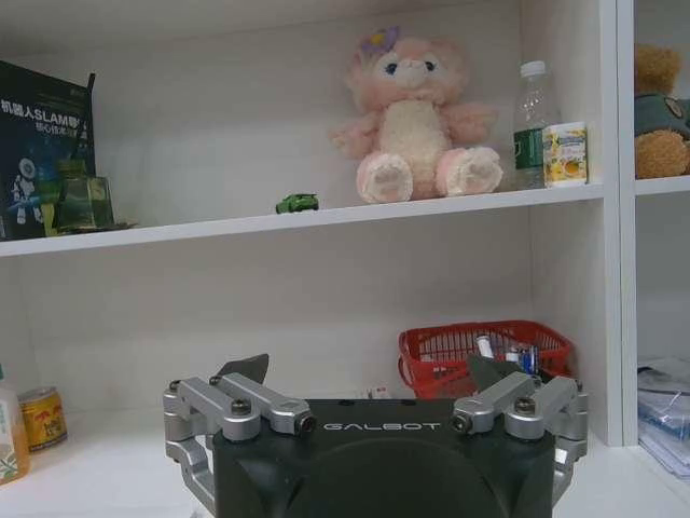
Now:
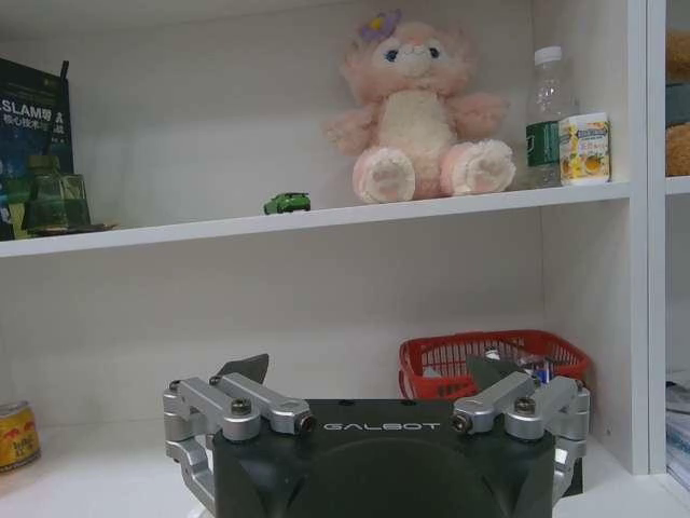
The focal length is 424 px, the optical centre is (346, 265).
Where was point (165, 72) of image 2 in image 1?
[181, 82]
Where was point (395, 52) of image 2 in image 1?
[394, 65]
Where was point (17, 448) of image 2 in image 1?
[47, 429]
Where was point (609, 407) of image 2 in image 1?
[589, 387]
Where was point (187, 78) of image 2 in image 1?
[201, 87]
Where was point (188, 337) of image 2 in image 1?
[201, 328]
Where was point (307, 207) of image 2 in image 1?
[316, 207]
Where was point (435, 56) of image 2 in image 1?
[430, 69]
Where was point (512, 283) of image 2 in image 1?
[503, 277]
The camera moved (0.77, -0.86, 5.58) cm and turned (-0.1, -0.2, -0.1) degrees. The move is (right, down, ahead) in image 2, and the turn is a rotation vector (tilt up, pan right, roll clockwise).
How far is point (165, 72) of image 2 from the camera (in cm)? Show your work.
Same point in image 1: (181, 82)
Lens distortion: small
Without the rotation = (181, 82) rotated by (0.1, 0.2, 0.1) degrees = (183, 81)
Shift in x = 183 − 165 = 18 px
Pixels from centre = 183 − 346 = -163 px
Depth = (focal length × move right − pixels from centre × move ahead) / shift = (424 × 0.77 − (-163) × 5.58) / 18 = (326.48 − (-909.54)) / 18 = 1236.02 / 18 = 68.7 cm
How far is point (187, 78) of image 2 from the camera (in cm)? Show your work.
Same point in image 1: (201, 87)
Lens distortion: small
Without the rotation = (201, 87) rotated by (0.1, 0.2, 0.1) degrees = (203, 86)
Shift in x = 203 − 187 = 16 px
Pixels from centre = 203 − 346 = -143 px
Depth = (focal length × move right − pixels from centre × move ahead) / shift = (424 × 0.77 − (-143) × 5.58) / 16 = (326.48 − (-797.94)) / 16 = 1124.42 / 16 = 70.3 cm
